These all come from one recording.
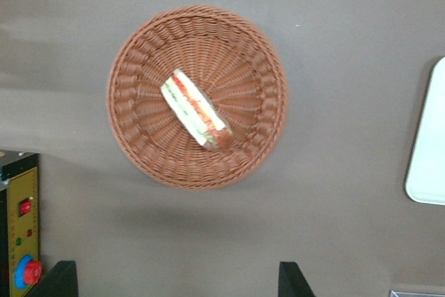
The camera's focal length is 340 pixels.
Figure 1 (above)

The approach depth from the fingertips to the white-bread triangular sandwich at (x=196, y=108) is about thirty-seven centimetres.
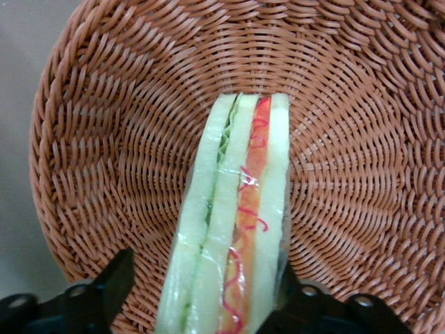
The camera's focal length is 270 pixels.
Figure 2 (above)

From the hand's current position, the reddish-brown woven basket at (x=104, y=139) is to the left.
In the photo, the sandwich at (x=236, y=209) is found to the right of the gripper.
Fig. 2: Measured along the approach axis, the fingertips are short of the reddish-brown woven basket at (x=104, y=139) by five centimetres.
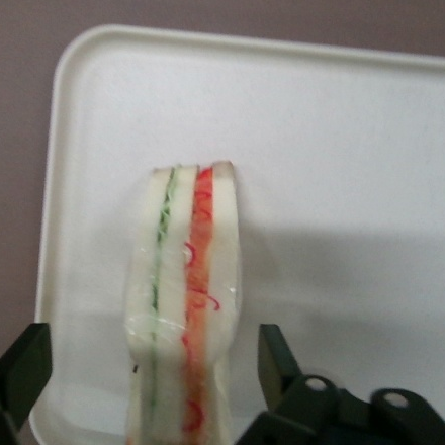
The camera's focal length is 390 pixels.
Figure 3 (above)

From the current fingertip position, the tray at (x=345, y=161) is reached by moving ten centimetres right, seven centimetres up and seven centimetres forward.
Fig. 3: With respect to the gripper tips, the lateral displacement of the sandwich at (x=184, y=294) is one centimetre right.
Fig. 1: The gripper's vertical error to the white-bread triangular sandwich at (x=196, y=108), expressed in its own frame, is six centimetres up.
